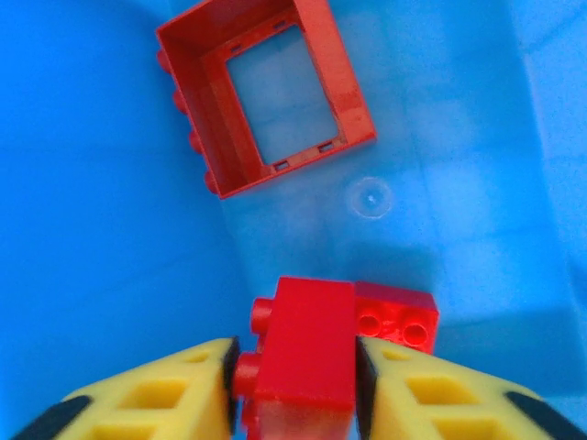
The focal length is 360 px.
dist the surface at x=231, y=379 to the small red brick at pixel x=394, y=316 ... 71 mm.
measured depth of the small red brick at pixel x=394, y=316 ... 133 mm.
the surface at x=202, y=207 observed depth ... 141 mm.
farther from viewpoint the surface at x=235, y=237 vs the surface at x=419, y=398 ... The surface at x=235, y=237.
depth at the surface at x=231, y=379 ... 86 mm.
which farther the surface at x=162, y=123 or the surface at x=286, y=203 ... The surface at x=286, y=203.
